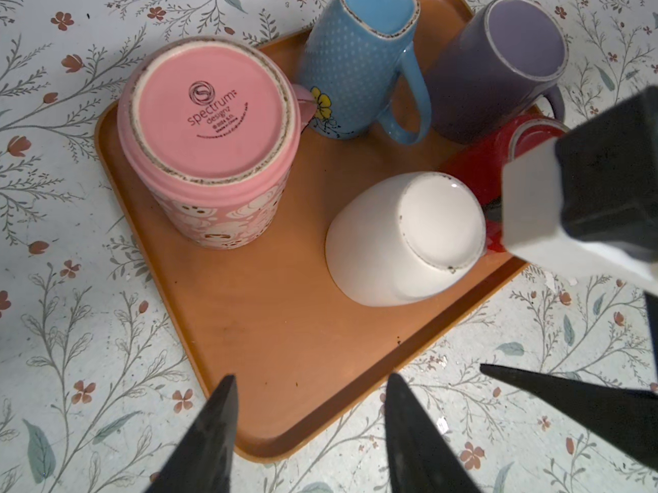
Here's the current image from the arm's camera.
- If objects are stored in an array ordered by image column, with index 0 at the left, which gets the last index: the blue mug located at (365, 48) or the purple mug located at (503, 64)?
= the purple mug
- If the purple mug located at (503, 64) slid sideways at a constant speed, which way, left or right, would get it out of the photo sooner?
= right
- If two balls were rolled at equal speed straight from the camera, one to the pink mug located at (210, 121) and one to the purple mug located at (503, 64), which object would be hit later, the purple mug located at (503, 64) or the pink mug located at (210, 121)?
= the purple mug
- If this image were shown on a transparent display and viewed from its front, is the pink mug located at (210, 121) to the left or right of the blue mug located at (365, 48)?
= left
